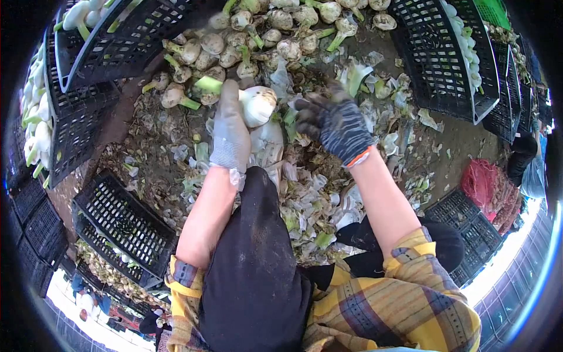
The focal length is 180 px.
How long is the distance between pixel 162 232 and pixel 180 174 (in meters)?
0.28

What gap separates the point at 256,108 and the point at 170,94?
10.90 inches

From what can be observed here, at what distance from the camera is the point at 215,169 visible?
0.770 ft

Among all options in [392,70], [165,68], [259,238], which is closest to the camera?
[259,238]

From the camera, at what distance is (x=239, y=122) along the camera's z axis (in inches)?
8.94

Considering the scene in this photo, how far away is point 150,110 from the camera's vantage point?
41.6 centimetres

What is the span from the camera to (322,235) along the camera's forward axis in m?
0.48

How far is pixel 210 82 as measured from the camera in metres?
0.21

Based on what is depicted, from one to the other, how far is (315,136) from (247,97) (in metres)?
0.14

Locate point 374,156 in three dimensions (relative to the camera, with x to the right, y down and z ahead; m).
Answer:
(0.140, -0.028, 0.254)

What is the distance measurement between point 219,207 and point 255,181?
7.9cm

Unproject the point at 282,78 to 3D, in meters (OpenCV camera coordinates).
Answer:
(-0.002, -0.217, 0.369)

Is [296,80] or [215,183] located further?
[296,80]

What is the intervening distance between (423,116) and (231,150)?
58.7 centimetres

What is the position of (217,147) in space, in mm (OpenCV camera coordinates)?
(-91, -37, 236)

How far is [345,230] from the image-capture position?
50.1 centimetres

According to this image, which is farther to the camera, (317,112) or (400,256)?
(317,112)

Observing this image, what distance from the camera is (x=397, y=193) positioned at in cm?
25.5

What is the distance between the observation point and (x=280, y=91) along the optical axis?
15.35 inches

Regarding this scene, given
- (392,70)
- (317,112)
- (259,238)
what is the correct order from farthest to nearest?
(392,70), (317,112), (259,238)

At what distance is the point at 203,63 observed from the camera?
32.4 cm

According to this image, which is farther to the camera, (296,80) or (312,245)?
(312,245)

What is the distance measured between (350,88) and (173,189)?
2.039 ft
